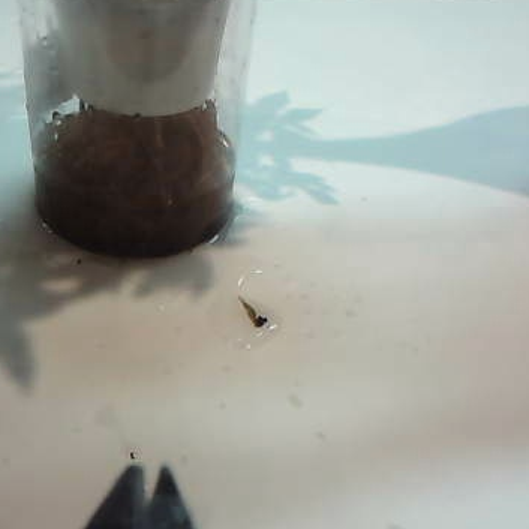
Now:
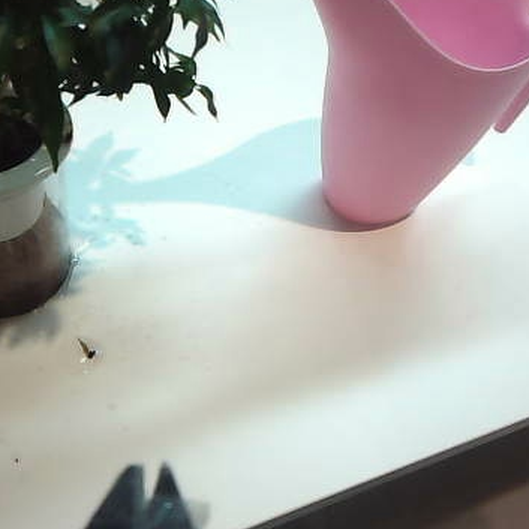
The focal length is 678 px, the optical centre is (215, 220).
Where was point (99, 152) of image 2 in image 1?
[271, 106]
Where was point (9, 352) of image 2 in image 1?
[135, 303]
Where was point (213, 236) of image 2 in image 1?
[436, 206]
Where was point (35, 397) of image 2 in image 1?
[169, 367]
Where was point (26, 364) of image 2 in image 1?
[158, 321]
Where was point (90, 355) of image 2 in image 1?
[259, 323]
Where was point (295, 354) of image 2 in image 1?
out of view
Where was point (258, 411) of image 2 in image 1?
out of view
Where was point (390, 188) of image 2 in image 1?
out of view
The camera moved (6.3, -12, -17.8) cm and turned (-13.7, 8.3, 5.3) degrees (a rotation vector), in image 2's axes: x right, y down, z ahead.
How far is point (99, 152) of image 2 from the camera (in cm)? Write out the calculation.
Same point in image 1: (271, 106)
Lens distortion: small
Corrected for the turn = (271, 106) rotated by (13.7, -8.3, -5.3) degrees = (153, -72)
Parallax in y = -72 - 152 = -224 px
Pixels from centre = -72 - 220 = -292 px
Depth = (focal length · move down - pixels from centre · move ahead) / parallax = (678 · (-12) - (-292) · (-17.8)) / (-224) = (-8136 - 5197.6) / (-224) = -13333.6 / (-224) = 59.5 cm
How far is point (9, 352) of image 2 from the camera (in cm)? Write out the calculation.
Same point in image 1: (135, 303)
Lens distortion: small
Corrected for the turn = (135, 303) rotated by (13.7, -8.3, -5.3) degrees = (34, 152)
Parallax in y = 152 - 352 = -200 px
Pixels from centre = 152 - 220 = -68 px
Depth = (focal length · move down - pixels from centre · move ahead) / parallax = (678 · (-12) - (-68) · (-17.8)) / (-200) = (-8136 - 1210.4) / (-200) = -9346.4 / (-200) = 46.7 cm
